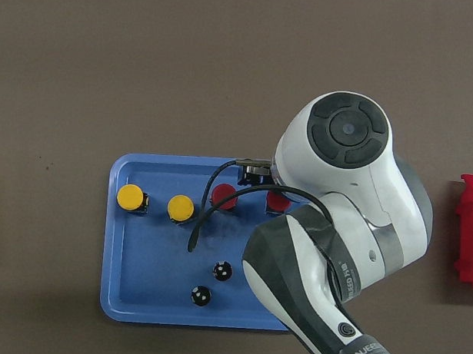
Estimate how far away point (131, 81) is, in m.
0.88
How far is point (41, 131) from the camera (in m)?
0.88
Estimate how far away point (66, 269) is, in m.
0.85
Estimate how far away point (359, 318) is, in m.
0.84
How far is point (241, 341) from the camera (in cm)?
83.8
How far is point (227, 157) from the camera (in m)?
0.87
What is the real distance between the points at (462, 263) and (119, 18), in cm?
68.5
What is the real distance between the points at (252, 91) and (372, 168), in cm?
47.6
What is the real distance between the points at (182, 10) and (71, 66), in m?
0.21
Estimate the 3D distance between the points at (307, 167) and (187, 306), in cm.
43.2
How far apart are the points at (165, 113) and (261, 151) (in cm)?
17.3
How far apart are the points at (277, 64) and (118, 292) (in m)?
0.46
